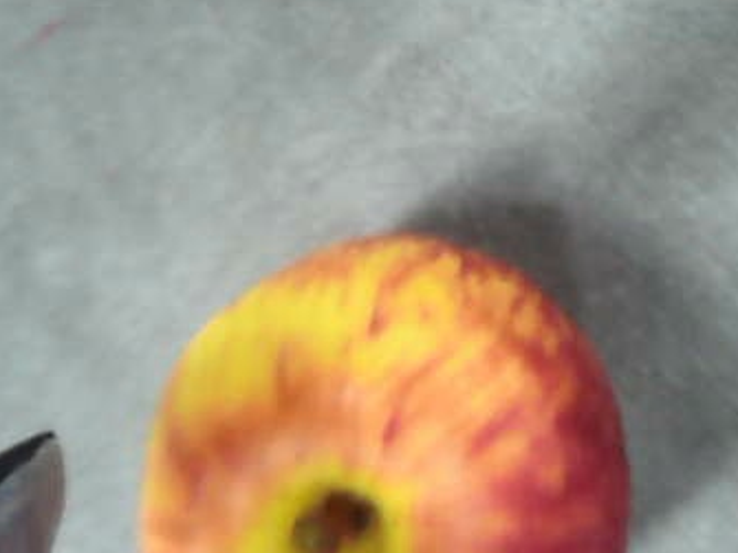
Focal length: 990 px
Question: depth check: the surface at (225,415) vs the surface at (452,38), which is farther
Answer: surface at (452,38)

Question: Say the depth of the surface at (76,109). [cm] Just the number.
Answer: 19.9

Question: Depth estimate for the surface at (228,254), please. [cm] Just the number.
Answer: 19.5

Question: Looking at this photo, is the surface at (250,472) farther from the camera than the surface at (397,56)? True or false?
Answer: False

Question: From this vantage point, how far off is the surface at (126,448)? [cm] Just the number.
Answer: 20.3

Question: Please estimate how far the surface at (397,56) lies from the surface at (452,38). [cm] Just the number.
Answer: 1.1

